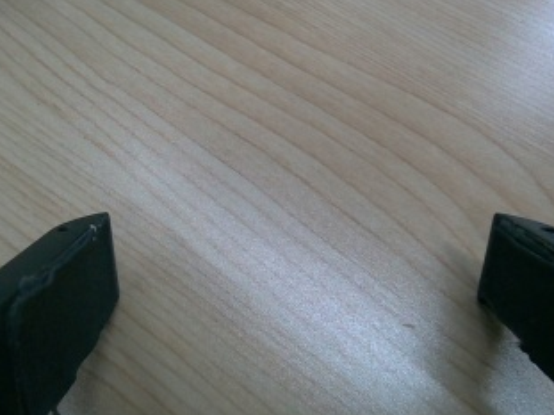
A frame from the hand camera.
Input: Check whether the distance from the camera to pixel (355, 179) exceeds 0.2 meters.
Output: No.
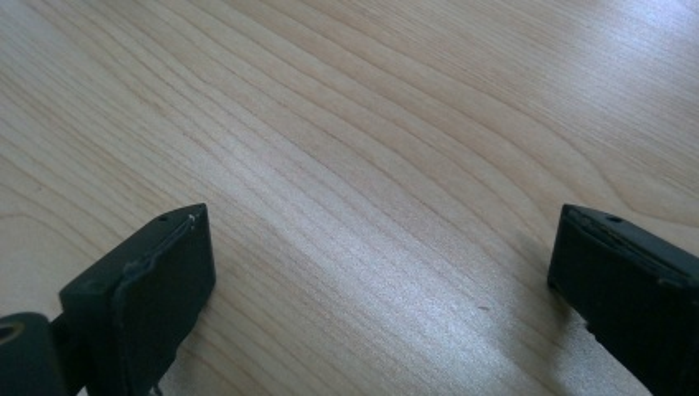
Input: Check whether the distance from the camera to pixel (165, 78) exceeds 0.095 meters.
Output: Yes.
